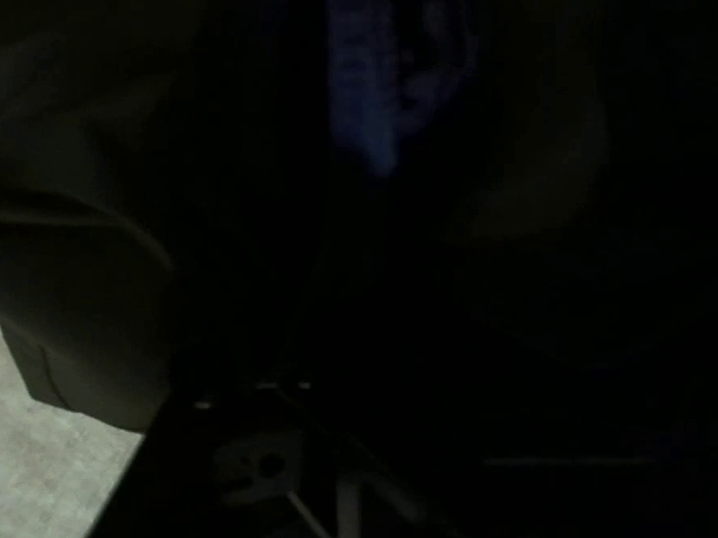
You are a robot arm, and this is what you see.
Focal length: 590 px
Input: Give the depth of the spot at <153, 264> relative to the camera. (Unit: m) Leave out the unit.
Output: 0.133
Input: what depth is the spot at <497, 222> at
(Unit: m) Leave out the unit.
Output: 0.122
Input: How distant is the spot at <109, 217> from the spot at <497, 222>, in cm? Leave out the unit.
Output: 8.3
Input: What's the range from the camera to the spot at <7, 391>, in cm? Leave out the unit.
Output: 18.2
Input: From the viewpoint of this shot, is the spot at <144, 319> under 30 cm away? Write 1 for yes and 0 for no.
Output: 1
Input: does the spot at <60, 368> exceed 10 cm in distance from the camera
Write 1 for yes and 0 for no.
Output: 1
